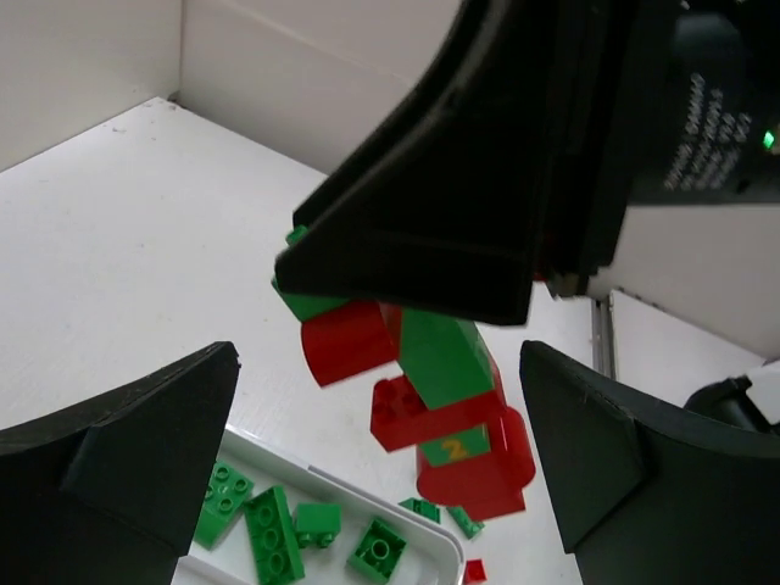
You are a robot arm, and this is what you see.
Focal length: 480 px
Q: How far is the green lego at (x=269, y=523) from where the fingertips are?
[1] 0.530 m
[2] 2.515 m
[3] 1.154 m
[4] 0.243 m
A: [4]
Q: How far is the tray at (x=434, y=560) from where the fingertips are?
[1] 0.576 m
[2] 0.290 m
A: [2]
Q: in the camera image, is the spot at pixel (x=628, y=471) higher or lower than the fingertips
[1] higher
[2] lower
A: [2]
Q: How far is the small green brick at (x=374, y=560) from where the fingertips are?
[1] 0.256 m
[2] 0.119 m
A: [1]
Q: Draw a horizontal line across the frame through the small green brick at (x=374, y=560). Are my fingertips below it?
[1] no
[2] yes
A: [1]
